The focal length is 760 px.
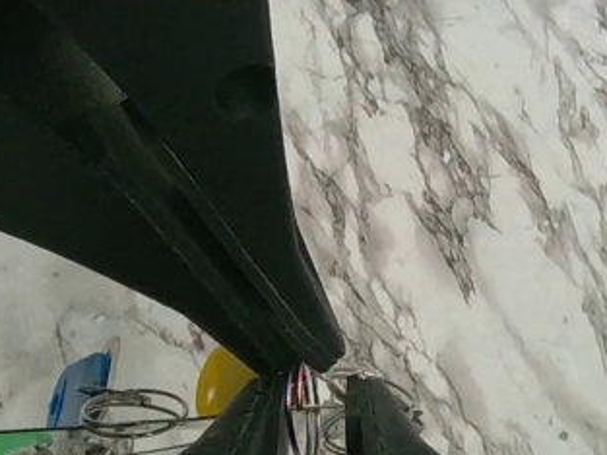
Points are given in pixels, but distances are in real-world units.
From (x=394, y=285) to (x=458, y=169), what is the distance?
3.80 inches

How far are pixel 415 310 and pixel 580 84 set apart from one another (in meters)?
0.25

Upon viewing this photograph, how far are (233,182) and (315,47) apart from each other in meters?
0.35

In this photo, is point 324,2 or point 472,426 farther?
point 324,2

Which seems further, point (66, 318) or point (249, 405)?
point (66, 318)

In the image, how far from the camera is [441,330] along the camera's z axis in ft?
1.39

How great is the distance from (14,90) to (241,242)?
0.154 ft

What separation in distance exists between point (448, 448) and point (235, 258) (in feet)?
1.04

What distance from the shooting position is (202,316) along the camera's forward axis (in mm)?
127

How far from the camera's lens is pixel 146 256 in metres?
0.11

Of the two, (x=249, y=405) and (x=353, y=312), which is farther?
(x=353, y=312)

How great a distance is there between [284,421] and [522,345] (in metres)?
0.34

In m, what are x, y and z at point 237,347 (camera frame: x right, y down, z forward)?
(-0.012, 0.022, 0.137)

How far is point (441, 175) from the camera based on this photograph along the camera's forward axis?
18.09 inches

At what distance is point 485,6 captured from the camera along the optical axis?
1.737ft

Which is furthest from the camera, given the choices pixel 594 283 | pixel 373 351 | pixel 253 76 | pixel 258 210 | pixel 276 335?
pixel 594 283

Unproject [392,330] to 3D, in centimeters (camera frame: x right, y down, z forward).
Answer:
(4.8, 5.6, 40.7)

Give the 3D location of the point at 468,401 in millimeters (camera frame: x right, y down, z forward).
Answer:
(93, 98, 417)

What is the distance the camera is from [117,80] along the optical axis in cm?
8.2

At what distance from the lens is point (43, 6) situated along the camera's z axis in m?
0.07

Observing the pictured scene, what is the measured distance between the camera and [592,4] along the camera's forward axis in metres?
0.60

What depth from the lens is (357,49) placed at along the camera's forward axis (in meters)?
0.46

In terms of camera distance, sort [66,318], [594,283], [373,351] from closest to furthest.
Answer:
1. [66,318]
2. [373,351]
3. [594,283]
